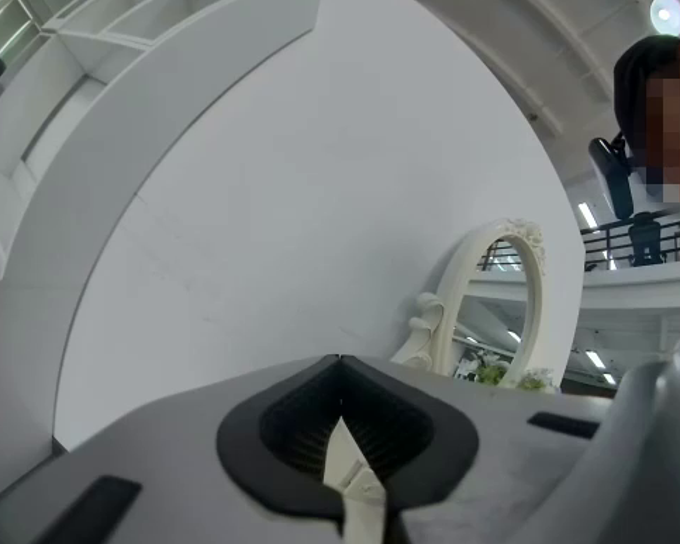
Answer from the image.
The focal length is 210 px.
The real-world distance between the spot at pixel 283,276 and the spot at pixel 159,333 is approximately 13.0 inches.
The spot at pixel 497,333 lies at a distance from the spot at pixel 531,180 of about 27.4 inches.
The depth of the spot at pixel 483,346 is 27.7 inches.
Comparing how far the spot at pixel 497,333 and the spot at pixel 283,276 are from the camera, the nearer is the spot at pixel 283,276.
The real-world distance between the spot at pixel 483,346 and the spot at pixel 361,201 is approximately 27.6 inches.
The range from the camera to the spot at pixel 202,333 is 16.9 inches.
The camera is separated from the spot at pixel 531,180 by 28.0 inches.
